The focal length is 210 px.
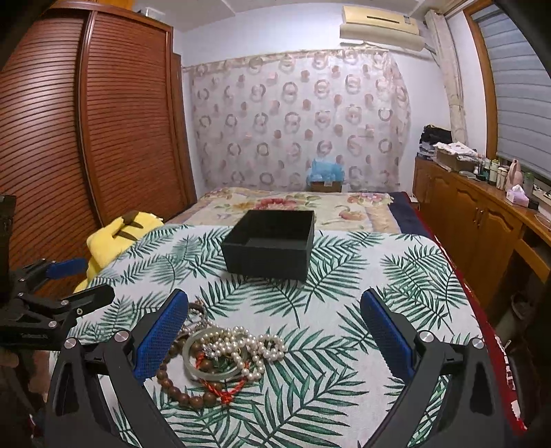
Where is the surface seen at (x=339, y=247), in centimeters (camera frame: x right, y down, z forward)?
(11.8, 2.7, 37.2)

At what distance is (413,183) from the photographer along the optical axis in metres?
1.894

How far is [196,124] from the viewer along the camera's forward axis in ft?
6.829

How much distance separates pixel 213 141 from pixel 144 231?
177.6 centimetres

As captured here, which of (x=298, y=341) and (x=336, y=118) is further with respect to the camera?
(x=336, y=118)

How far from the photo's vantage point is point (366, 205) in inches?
49.06

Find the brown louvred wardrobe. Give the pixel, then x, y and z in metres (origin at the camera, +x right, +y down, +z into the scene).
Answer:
(103,138), at (-0.809, -0.447, 0.685)

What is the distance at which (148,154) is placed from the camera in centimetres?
102.7

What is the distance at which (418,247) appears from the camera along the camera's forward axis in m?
0.339

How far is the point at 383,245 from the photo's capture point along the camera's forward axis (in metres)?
0.358

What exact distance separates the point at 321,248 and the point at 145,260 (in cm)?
35.9

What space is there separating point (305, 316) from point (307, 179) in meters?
2.029

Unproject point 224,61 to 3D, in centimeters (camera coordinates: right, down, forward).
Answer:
(-54.0, -183.9, 168.8)

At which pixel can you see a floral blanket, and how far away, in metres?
(292, 203), 1.353 metres

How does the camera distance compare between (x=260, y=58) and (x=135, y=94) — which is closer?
(x=135, y=94)

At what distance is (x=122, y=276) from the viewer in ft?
1.106

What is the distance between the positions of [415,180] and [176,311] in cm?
239.4

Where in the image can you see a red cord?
(225, 393)

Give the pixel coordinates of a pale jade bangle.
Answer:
(186, 350)

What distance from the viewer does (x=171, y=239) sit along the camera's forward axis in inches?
18.05

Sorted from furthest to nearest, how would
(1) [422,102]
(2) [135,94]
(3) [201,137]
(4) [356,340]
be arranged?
(3) [201,137], (1) [422,102], (2) [135,94], (4) [356,340]
